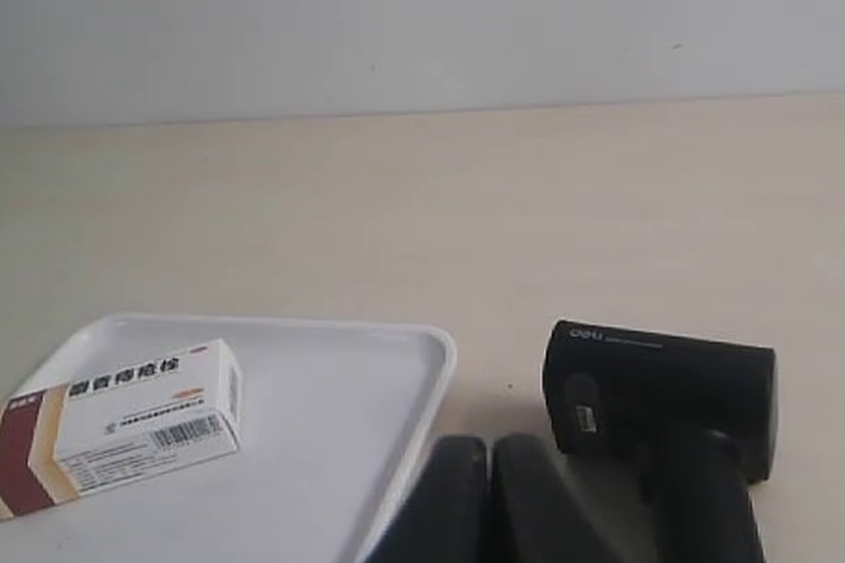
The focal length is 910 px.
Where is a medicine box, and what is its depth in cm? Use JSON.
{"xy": [110, 424], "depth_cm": 44.4}
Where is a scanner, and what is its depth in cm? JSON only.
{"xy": [673, 433], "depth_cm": 36.2}
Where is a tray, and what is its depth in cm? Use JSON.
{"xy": [329, 471], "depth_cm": 43.3}
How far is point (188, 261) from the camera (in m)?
0.609
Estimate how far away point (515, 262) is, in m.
0.539
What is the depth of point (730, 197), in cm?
55.0
